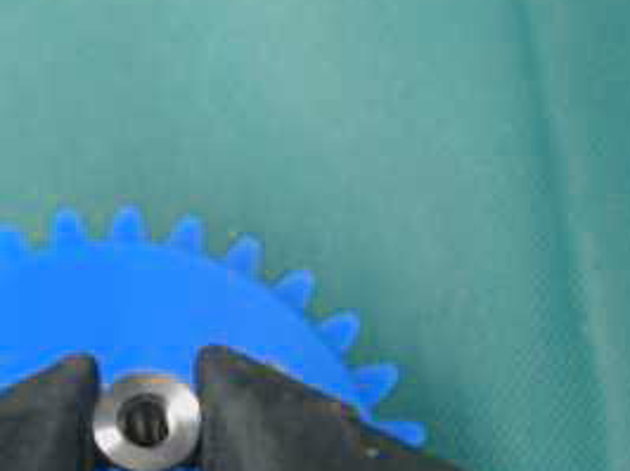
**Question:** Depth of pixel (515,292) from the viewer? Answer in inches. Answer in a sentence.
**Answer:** Pixel (515,292) has a depth from the camera of 9.0 inches.

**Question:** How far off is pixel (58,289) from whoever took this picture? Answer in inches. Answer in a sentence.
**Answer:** By my estimate, pixel (58,289) is 7.8 inches from the camera.

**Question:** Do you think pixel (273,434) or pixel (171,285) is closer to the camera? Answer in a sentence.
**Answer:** For pixel (273,434) versus pixel (171,285), closer to the camera is pixel (273,434).

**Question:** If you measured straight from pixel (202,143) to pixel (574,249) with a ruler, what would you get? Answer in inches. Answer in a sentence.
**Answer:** Measured point to point, pixel (202,143) and pixel (574,249) are 2.2 inches apart.

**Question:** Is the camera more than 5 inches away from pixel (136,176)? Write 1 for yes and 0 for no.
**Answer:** 1

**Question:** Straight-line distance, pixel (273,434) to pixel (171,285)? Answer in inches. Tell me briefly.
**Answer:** Straight-line distance, pixel (273,434) to pixel (171,285): 3.2 inches.

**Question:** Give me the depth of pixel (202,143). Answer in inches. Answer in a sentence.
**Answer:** The z-distance from the camera to pixel (202,143) is 9.1 inches.

